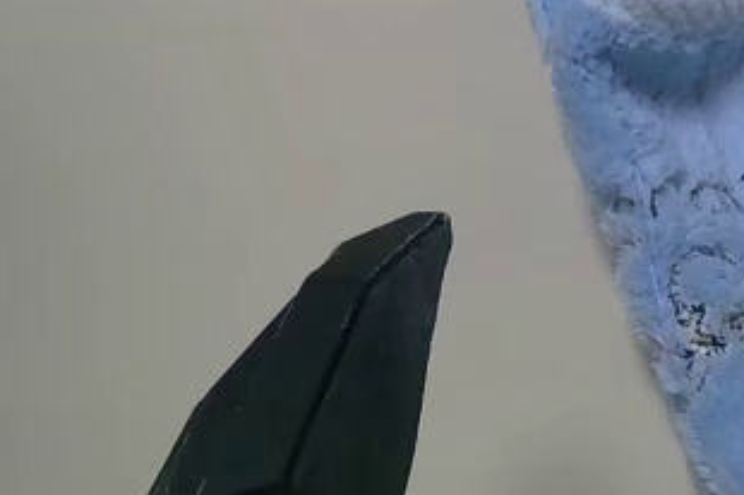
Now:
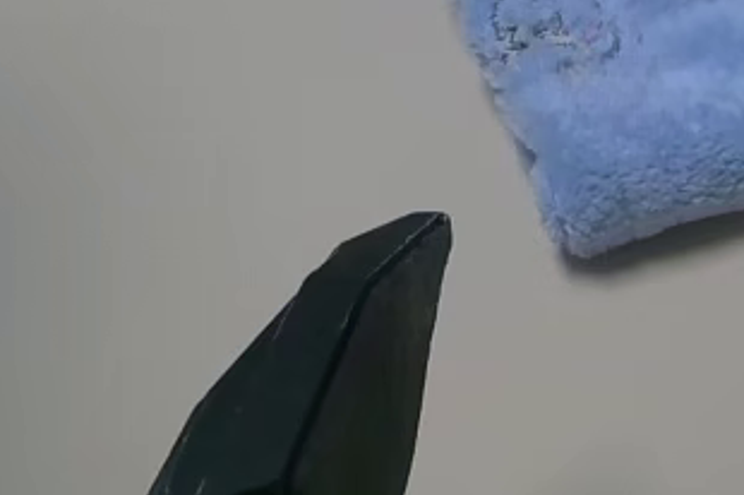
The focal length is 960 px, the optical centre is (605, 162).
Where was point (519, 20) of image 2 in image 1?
[708, 297]
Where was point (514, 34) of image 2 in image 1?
[702, 319]
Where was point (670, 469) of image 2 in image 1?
out of view
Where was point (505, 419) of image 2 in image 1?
out of view
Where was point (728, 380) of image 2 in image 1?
out of view
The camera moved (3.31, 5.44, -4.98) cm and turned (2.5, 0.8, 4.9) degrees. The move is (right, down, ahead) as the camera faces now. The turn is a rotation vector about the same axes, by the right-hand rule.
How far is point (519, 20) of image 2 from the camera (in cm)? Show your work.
Match in image 1: (708, 297)
Lens distortion: small
Without the rotation = (708, 297) rotated by (-2.5, -0.8, -4.9) degrees = (708, 331)
Shift in y = 331 - 20 = 311 px
Pixels from centre = 331 - 162 = 169 px
Depth = (focal length * move down - pixels from centre * move ahead) / shift = (960 * 5.44 - 169 * (-4.98)) / 311 = (5222.4 - (-841.62)) / 311 = 6064.02 / 311 = 19.5 cm
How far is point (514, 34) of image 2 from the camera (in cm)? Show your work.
Match in image 1: (702, 319)
Lens distortion: small
Without the rotation = (702, 319) rotated by (-2.5, -0.8, -4.9) degrees = (704, 354)
Shift in y = 354 - 34 = 320 px
Pixels from centre = 354 - 162 = 192 px
Depth = (focal length * move down - pixels from centre * move ahead) / shift = (960 * 5.44 - 192 * (-4.98)) / 320 = (5222.4 - (-956.16)) / 320 = 6178.56 / 320 = 19.3 cm
